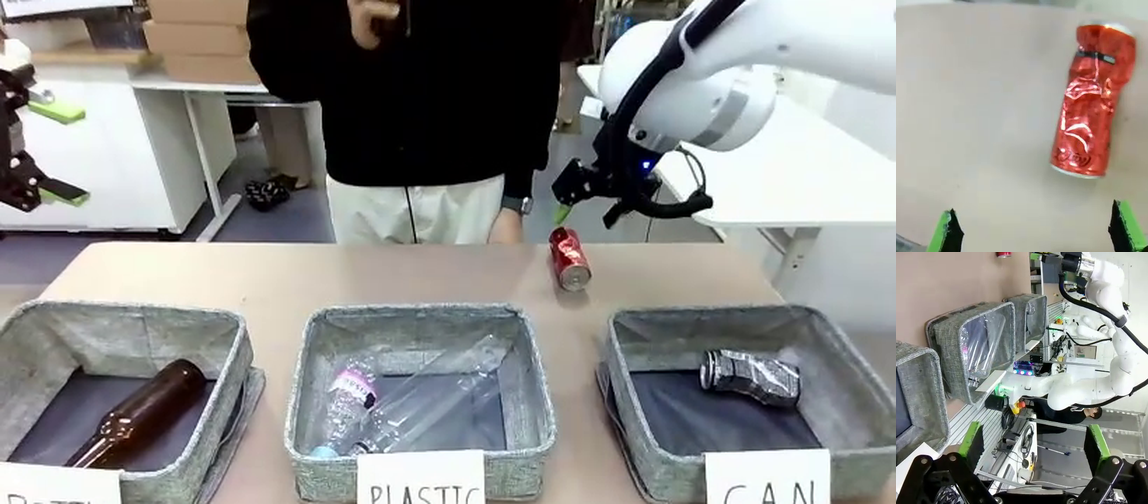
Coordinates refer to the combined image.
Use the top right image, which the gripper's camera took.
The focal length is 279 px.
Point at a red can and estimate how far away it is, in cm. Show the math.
Pixel: (1093, 111)
Edge pixels: (1064, 94), (1117, 105)
Size in pixels = √((1117 − 1064)² + (105 − 94)²) = 54 px
Physical size ≈ 4.4 cm
Distance from the camera = focal length × physical size / size in pixels = 279 × 4.4 / 54 = 22.7 cm
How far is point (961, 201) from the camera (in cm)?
31.5
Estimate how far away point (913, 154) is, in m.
0.325
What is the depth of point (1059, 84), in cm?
26.1
